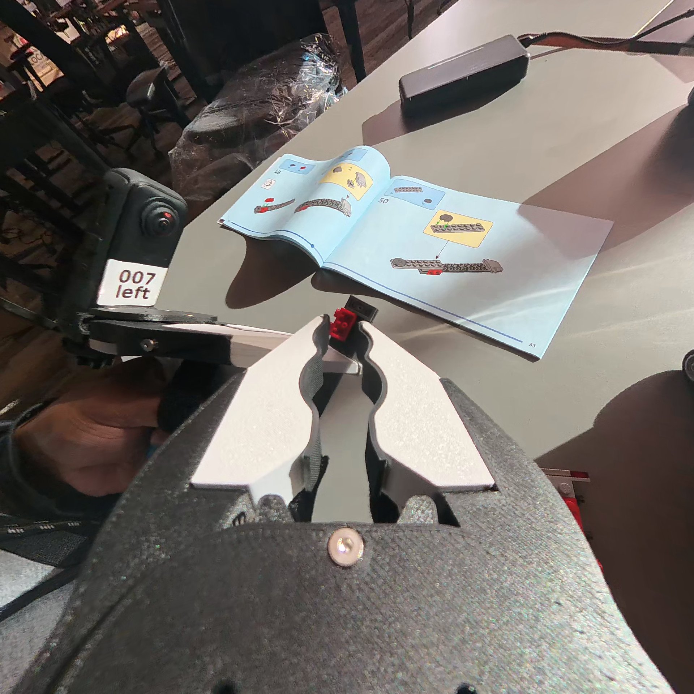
Pick the farther one: the grey table seen at (488, 394) or pixel (63, 638).
the grey table seen at (488, 394)
How far does the camera sit from pixel (191, 317)? (in mm)
184 millimeters
Who's farther from the camera here, pixel (238, 232) or the small red brick seen at (341, 325)?
pixel (238, 232)
